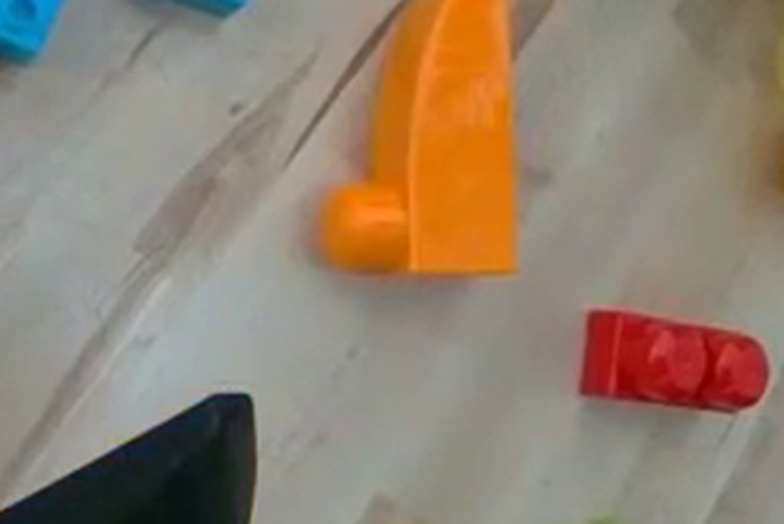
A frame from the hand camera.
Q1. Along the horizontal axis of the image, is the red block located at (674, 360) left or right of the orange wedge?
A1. right

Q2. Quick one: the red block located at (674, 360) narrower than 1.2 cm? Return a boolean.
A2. false

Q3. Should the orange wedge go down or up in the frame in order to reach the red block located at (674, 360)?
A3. down

